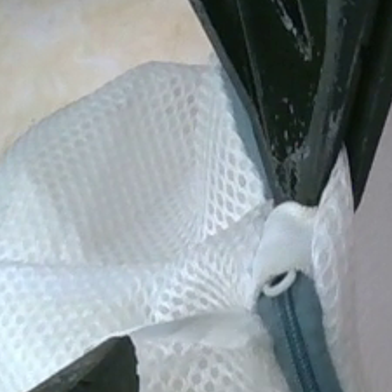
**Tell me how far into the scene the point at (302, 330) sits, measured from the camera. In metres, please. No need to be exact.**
0.15 metres

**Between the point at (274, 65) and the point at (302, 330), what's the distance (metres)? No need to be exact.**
0.06 metres

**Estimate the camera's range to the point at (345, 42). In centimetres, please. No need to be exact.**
16 centimetres

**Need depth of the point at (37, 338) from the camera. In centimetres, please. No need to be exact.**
21 centimetres

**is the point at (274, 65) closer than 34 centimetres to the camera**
Yes

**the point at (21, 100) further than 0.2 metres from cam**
Yes

